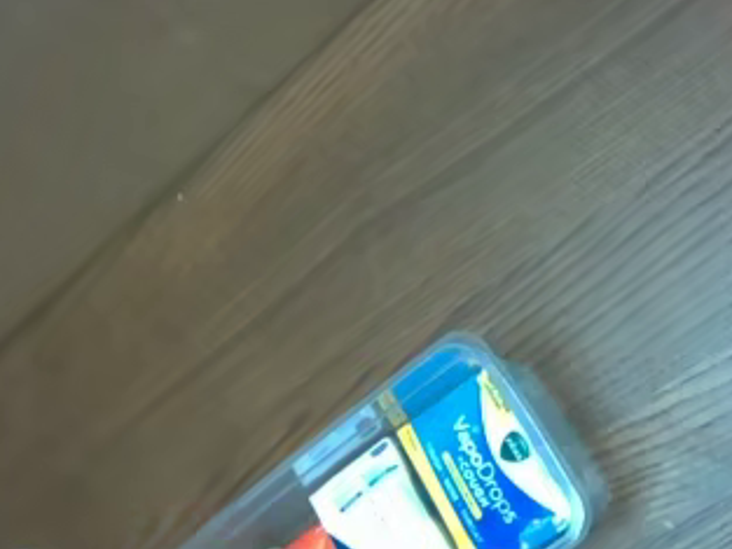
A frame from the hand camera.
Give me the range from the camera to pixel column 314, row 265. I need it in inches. 24.0 inches
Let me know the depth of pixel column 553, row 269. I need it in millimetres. 502 millimetres
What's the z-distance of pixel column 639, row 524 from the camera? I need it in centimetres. 44.6 centimetres
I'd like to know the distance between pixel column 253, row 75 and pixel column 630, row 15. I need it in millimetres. 300 millimetres
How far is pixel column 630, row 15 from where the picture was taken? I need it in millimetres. 502 millimetres
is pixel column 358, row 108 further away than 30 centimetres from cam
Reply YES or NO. YES
